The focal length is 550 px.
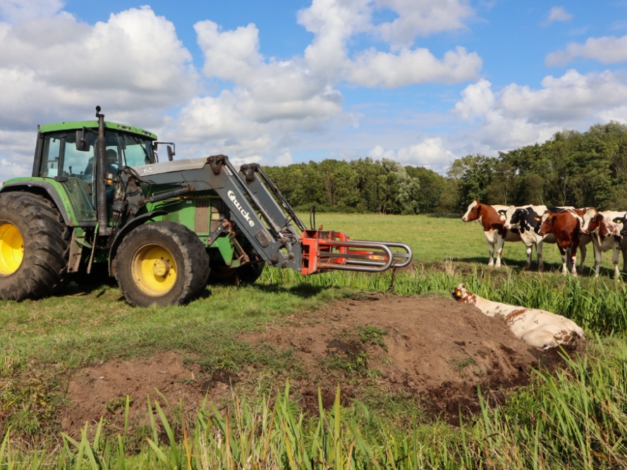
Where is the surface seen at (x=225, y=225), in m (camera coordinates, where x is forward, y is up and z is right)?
(8.05, 0.14, -1.29)

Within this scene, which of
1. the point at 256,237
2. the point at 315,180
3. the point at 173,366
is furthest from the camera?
the point at 315,180

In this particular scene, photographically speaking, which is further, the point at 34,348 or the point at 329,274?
the point at 329,274

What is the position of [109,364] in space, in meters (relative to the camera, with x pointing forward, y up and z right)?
(4.71, -1.11, -1.75)

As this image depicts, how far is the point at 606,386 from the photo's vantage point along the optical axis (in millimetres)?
3831

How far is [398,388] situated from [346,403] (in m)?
0.52

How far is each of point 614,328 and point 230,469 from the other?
20.0 feet

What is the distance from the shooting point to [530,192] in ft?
155

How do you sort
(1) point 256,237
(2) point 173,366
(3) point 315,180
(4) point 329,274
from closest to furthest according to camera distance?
(2) point 173,366 → (1) point 256,237 → (4) point 329,274 → (3) point 315,180

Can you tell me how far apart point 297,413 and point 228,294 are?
13.5ft

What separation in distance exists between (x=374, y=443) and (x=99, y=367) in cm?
279

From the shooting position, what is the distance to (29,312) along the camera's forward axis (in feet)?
23.9

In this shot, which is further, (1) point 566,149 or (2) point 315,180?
(2) point 315,180

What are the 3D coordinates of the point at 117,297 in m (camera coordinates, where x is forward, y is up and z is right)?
(8.39, -0.95, -2.99)

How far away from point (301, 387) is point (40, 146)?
651 cm

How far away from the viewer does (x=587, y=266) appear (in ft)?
48.7

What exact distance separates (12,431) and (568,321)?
5666mm

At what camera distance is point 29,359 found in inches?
184

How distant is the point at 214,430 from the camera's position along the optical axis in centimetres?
372

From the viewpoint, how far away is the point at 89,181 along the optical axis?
8564 mm

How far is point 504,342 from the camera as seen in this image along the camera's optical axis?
6085 millimetres

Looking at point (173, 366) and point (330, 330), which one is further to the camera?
point (330, 330)

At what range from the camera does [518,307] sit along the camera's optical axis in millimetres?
7000
